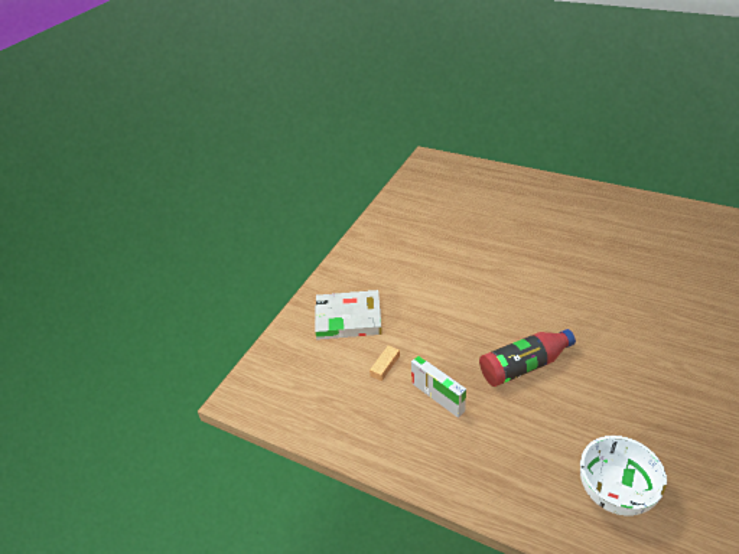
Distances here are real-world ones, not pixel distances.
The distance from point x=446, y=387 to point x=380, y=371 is 13.4 centimetres.
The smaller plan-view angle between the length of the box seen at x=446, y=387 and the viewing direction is 41 deg.
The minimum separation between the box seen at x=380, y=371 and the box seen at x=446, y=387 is 4.8 centimetres.
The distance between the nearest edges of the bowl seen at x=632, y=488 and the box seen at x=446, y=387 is 19.3 centimetres.
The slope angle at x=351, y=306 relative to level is 0 deg.
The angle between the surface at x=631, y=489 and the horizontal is 0 deg.
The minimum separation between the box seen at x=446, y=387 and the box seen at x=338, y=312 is 12.3 centimetres.
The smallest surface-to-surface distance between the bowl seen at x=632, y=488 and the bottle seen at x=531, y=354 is 16.9 centimetres.
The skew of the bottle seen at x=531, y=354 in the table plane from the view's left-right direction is 24 deg.
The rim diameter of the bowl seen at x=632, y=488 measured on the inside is 10.5 centimetres.
